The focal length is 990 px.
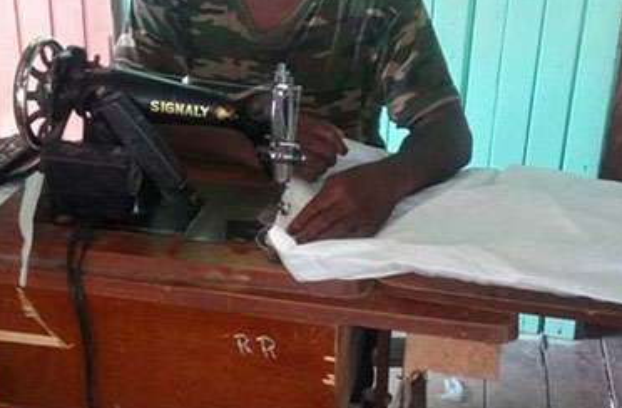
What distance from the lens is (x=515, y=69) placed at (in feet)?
7.92

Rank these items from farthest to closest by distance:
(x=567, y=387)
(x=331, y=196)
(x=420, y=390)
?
(x=567, y=387) > (x=420, y=390) > (x=331, y=196)

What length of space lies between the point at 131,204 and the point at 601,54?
1.45 m

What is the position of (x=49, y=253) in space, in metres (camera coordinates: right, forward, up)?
(-0.33, 1.25, -0.06)

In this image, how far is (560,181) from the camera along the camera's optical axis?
1.38 metres

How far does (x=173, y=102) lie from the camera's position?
1.27 metres

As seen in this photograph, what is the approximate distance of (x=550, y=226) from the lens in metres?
1.25

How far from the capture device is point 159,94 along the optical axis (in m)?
1.27

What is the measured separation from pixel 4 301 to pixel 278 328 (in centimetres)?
37

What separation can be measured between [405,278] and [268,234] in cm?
18

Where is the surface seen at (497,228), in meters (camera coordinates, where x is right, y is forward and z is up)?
(0.23, 1.24, -0.03)

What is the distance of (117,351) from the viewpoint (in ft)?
4.29

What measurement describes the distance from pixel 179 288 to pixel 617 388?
5.53ft

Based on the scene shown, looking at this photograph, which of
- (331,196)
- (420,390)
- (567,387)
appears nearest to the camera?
(331,196)

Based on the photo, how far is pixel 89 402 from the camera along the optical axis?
135cm

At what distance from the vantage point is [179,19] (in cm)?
166

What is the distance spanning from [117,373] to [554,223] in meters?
0.60

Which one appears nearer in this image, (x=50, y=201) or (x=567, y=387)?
(x=50, y=201)

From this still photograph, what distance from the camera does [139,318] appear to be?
1276 millimetres

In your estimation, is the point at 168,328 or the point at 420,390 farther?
the point at 420,390

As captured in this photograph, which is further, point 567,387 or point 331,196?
point 567,387

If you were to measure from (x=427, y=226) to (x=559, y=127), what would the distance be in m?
1.30

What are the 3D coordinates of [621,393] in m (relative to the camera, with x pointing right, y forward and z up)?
(0.78, 2.54, -0.48)
